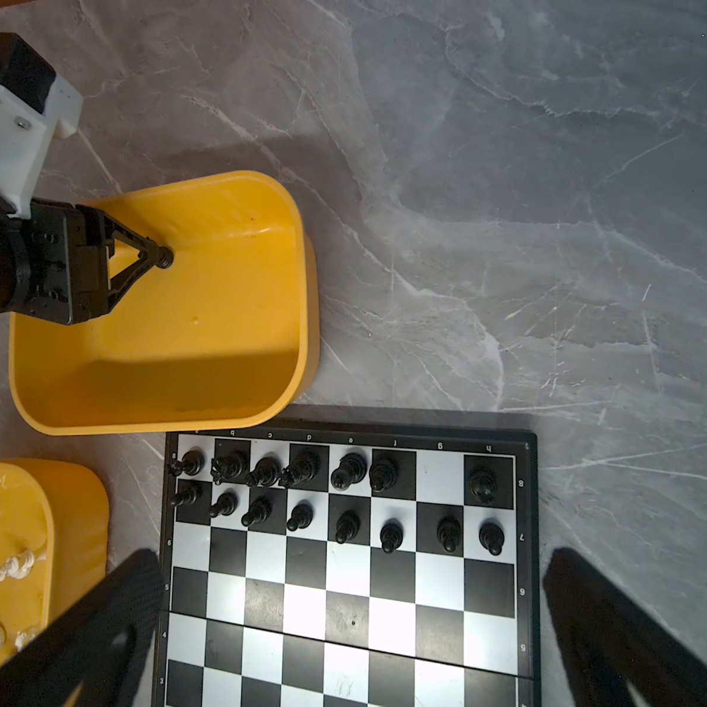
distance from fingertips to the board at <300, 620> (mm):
239
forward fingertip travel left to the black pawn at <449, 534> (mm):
117
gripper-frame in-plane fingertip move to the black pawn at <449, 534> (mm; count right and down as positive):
[+66, +134]
